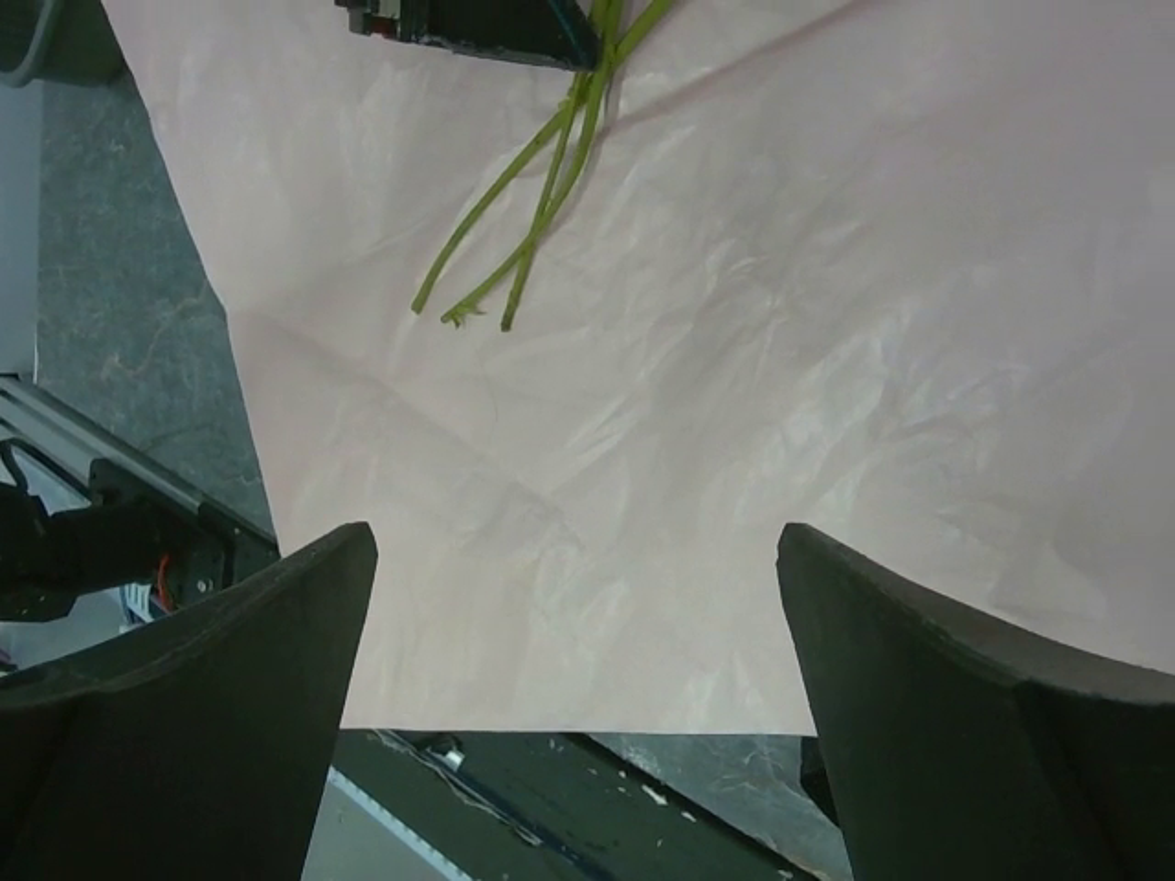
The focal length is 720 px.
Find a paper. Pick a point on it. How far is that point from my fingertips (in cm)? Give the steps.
Where the fingertips would meet: pixel (574, 542), depth ~ 14.9 cm
Paper: pixel (850, 292), depth ~ 26.0 cm
Forward = object depth - fingertip depth = 26.0 - 14.9 = 11.1 cm
Right of the fingertips ~ 9.9 cm
Down from the fingertips ~ -7.5 cm
Distance = sqrt(forward**2 + right**2 + down**2) = sqrt(11.1**2 + 9.9**2 + (-7.5)**2) = 16.7 cm
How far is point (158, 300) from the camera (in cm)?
53.1
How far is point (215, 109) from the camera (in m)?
0.426
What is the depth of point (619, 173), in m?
0.314
